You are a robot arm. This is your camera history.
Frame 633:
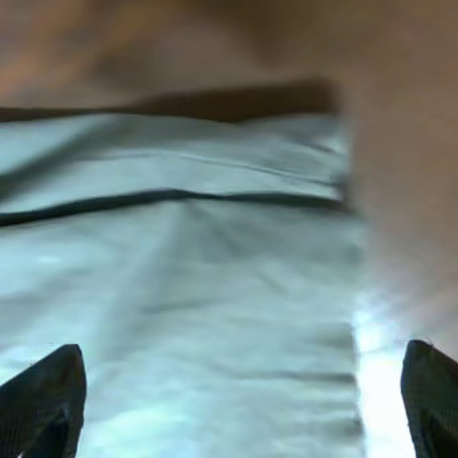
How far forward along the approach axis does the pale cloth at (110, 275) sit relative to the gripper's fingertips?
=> 81 millimetres.
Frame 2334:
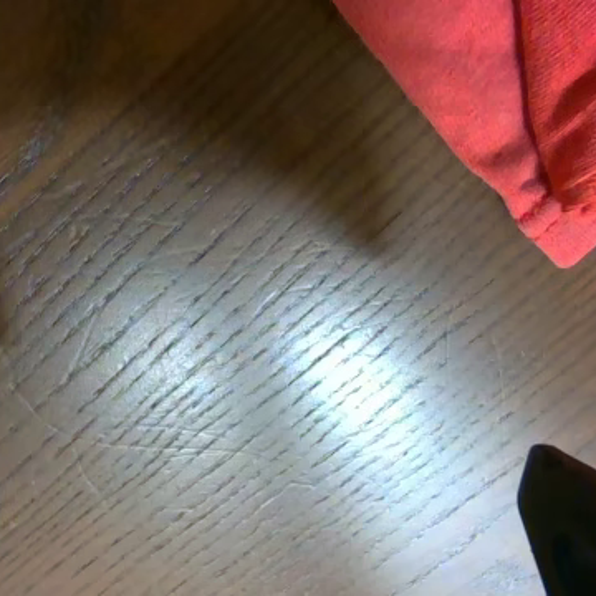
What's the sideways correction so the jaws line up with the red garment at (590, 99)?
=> Right by 61 millimetres.
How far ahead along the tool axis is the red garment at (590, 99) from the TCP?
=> 30 millimetres.
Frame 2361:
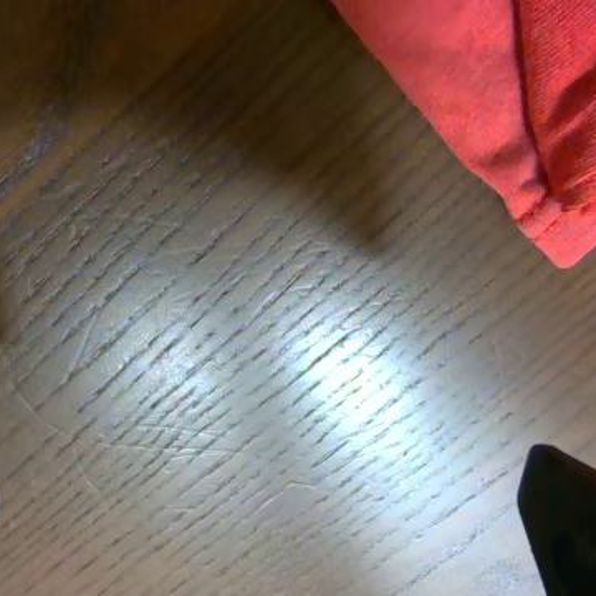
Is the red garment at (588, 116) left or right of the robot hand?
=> Right.
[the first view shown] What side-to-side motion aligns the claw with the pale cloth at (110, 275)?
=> Left by 54 millimetres.
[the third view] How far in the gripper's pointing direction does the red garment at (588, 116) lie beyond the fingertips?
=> 30 millimetres.
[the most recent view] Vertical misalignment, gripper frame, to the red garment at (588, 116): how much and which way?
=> Up by 61 millimetres.
